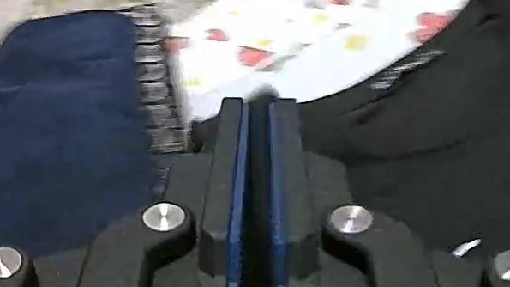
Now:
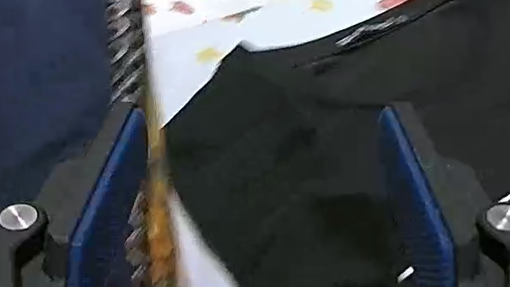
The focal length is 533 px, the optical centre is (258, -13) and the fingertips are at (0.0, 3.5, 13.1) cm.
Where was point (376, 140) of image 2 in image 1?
[423, 189]
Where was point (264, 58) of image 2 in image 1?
[306, 109]
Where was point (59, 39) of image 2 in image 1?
[102, 139]
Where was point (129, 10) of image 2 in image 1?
[165, 88]
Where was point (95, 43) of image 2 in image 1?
[136, 125]
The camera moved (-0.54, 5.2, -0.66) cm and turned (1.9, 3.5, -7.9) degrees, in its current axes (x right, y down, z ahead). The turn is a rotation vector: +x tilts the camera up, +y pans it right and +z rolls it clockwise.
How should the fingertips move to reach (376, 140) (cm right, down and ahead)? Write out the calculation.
Match in image 1: (423, 189)
Lens distortion: too large to triangulate
Estimated depth ≈ 29.8 cm
Right of the camera ≈ 6.9 cm
Down from the camera ≈ 8.9 cm
From the fingertips = (right, down, depth) − fingertips = (6.9, 8.9, 29.8) − (0.0, 3.5, 13.1) = (6.9, 5.4, 16.7) cm
If I closed now, would that point be between the fingertips? no
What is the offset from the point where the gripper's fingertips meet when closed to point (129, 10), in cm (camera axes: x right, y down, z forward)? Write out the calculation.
Match in image 1: (165, 88)
Lens distortion: small
Without the rotation = (165, 88) rotated by (-1.9, -3.5, 7.9) degrees = (116, 92)
Disparity in y = 92 − 10 = 82 px
Pixels from centre = 92 − (-13) = 105 px
Depth = (focal length × move down − pixels from centre × move ahead) ÷ disparity = (533 × 5.2 − 105 × (-0.66)) ÷ 82 = (2771.6 − (-69.3)) ÷ 82 = 2840.9 ÷ 82 = 34.6 cm
Right of the camera ≈ -8.6 cm
Down from the camera ≈ 1.5 cm
From the fingertips = (right, down, depth) − fingertips = (-8.6, 1.5, 34.6) − (0.0, 3.5, 13.1) = (-8.6, -2.0, 21.5) cm
If I closed now, would that point be between the fingertips? no
